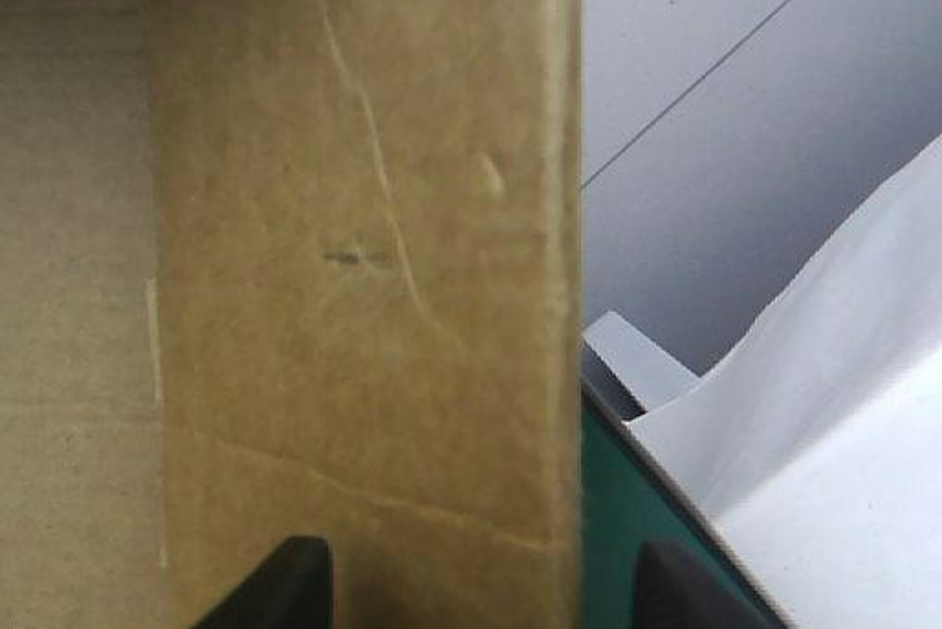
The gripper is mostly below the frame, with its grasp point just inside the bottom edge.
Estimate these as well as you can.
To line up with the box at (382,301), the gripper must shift left.
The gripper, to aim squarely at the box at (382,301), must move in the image up.
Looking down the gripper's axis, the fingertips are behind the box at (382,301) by 1.5cm.
